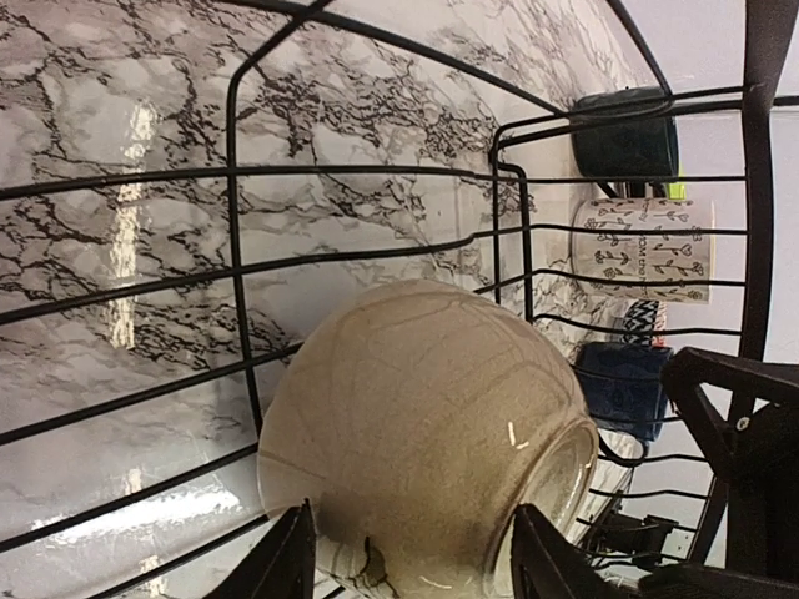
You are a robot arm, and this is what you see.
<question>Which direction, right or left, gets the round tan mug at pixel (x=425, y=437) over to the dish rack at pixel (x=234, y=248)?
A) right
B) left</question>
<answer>B) left</answer>
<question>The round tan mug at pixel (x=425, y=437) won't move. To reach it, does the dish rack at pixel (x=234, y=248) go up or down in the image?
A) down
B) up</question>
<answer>A) down</answer>
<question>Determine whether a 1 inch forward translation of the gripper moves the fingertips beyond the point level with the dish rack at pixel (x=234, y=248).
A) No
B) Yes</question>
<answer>A) No</answer>
